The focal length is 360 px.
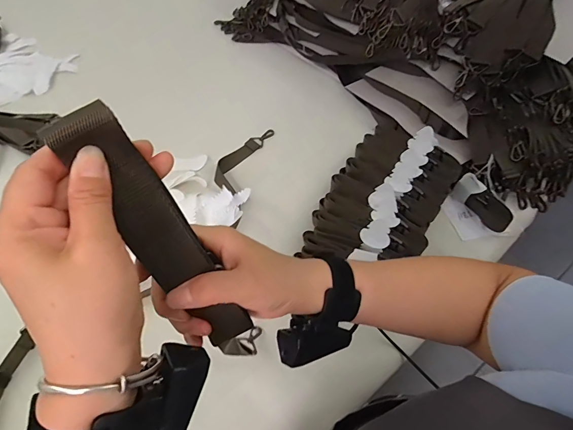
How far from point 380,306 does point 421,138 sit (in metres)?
0.489

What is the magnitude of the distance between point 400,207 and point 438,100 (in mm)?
318

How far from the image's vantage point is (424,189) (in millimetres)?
686

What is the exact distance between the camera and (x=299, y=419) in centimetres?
54.4

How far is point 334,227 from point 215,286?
1.364ft

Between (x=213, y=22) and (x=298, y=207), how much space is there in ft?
2.741

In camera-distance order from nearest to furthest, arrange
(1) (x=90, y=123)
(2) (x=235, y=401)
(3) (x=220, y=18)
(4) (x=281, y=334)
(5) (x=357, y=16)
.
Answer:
1. (1) (x=90, y=123)
2. (4) (x=281, y=334)
3. (2) (x=235, y=401)
4. (5) (x=357, y=16)
5. (3) (x=220, y=18)

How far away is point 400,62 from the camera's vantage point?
2.866 ft

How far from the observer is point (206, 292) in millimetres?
249

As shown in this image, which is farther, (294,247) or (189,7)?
(189,7)

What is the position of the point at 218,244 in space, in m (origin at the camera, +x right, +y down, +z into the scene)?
(-0.051, 0.022, 0.273)

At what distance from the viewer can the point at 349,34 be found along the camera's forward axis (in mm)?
955

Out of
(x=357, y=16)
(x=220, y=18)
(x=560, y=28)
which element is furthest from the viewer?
(x=220, y=18)

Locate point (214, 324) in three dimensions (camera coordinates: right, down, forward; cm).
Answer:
(-5.6, 8.5, 28.3)

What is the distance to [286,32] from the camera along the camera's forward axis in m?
1.084

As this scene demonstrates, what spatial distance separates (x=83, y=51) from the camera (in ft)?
4.065

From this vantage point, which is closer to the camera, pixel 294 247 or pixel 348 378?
pixel 348 378

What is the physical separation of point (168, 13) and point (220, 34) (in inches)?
11.64

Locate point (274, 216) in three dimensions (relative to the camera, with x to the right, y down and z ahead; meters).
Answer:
(-0.026, 0.003, 0.769)

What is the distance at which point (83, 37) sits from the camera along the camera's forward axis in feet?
4.342

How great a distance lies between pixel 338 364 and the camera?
0.583m

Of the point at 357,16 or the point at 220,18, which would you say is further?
the point at 220,18

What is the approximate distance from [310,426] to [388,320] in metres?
0.294
